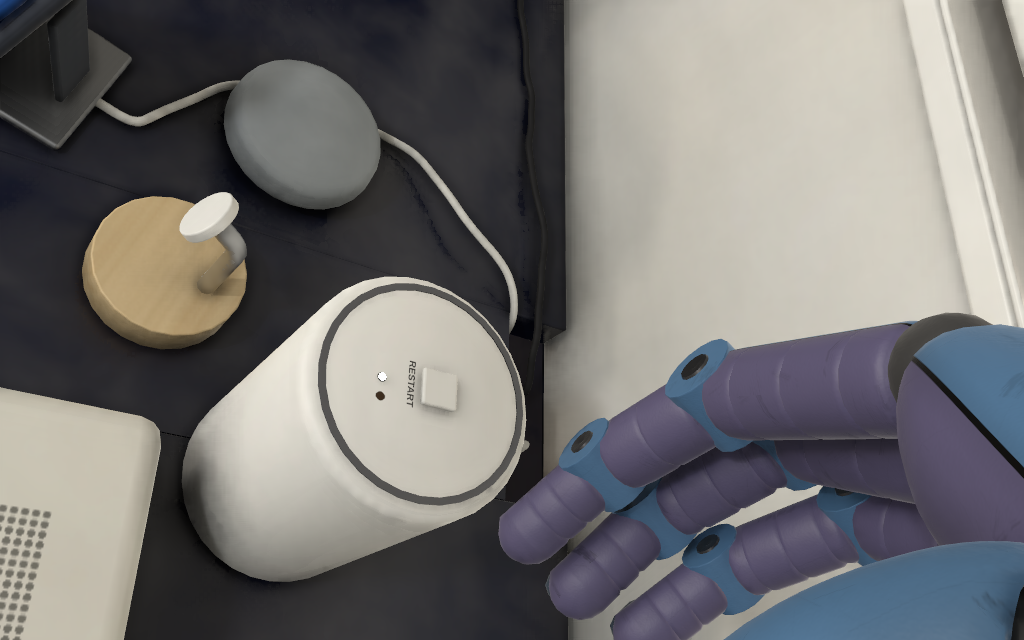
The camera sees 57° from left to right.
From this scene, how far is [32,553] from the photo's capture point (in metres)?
0.368

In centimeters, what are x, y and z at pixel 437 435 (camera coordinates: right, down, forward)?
(-3.0, 4.6, 37.5)

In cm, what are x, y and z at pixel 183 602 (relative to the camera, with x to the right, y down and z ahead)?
(-15.9, 13.7, 45.6)

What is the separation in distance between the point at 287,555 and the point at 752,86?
1.231 feet

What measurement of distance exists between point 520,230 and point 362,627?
0.298 metres

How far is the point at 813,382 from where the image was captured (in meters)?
0.146

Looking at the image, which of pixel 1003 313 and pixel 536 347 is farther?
pixel 536 347

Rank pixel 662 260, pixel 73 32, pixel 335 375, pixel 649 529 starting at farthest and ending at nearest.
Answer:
pixel 662 260, pixel 73 32, pixel 335 375, pixel 649 529

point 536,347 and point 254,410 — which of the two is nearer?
point 254,410

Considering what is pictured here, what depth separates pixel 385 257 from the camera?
59.8 centimetres

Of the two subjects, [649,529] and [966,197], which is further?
[966,197]

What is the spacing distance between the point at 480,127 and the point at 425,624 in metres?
0.353

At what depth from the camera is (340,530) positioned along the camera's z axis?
38.4 centimetres

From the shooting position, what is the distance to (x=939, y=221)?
1.405 feet

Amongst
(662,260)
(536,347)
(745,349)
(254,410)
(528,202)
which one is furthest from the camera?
(528,202)

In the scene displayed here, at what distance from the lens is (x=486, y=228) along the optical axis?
65.6 cm

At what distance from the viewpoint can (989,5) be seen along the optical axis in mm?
473

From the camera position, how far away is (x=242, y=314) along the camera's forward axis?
0.528m

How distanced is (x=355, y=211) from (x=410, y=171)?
58 mm

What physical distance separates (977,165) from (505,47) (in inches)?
16.37

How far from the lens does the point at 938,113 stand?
1.410 ft

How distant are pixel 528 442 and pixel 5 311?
1.030ft

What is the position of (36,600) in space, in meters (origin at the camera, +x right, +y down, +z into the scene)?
(-0.184, 0.108, 0.363)
